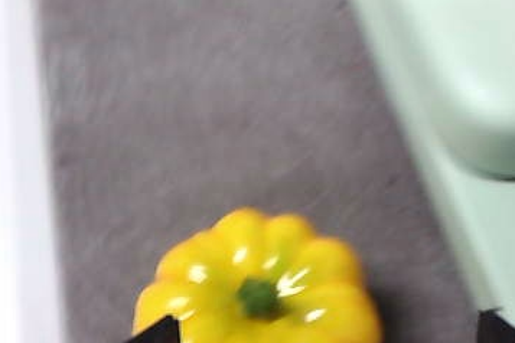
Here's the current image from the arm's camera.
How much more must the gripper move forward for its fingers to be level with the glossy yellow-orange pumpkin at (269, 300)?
2.7 inches

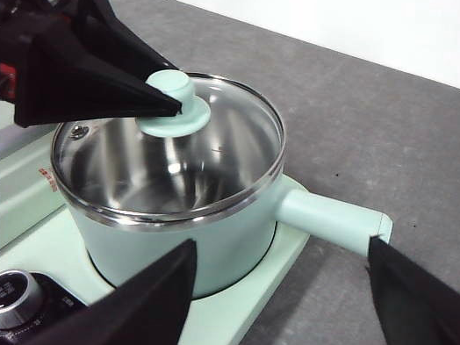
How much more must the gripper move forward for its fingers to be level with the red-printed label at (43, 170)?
7.5 inches

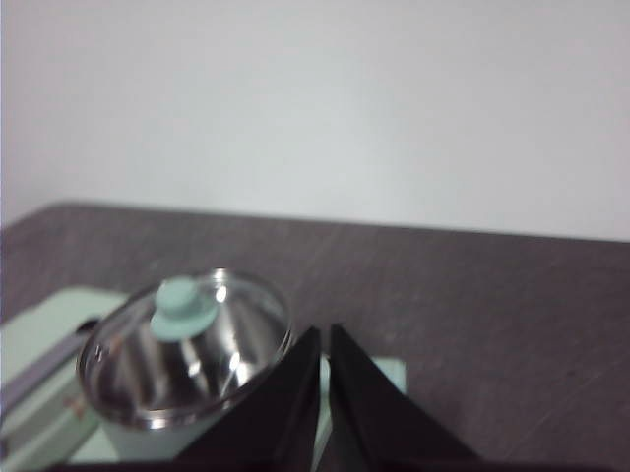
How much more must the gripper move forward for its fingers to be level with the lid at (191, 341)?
6.6 inches

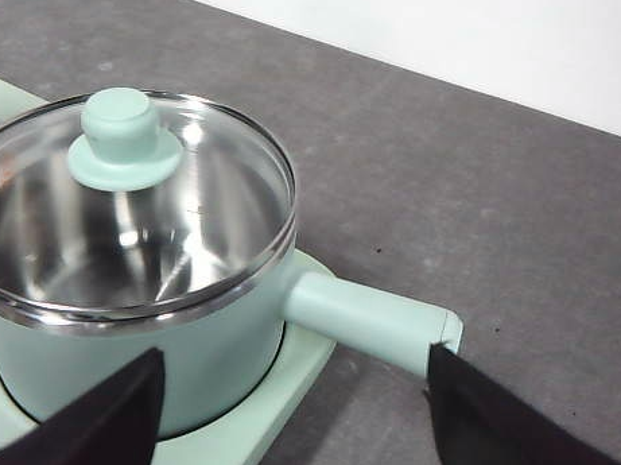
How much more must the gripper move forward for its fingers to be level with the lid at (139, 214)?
5.4 inches

